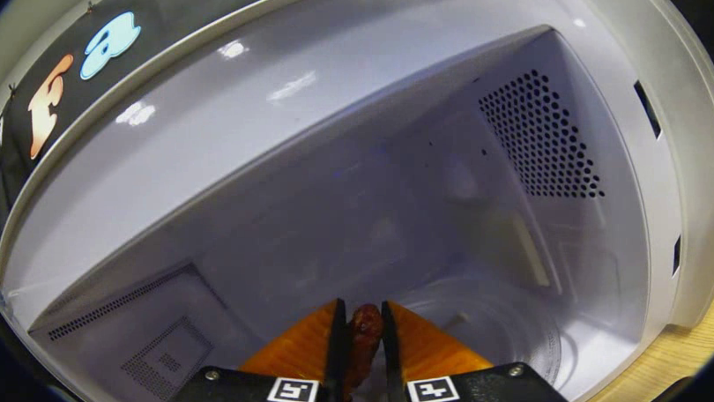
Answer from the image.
### depth from camera for point column 298, row 349
In centimeters, please.
Around 9.2 centimeters.

### Who's farther from the camera here, point column 188, row 20 or the food near column 364, row 338?
Point column 188, row 20, by depth.

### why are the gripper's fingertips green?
They aren't green, the fingertips are orange.

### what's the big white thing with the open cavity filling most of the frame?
It looks like the inside of an open microwave.

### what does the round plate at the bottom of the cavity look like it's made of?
It looks like clear glass.

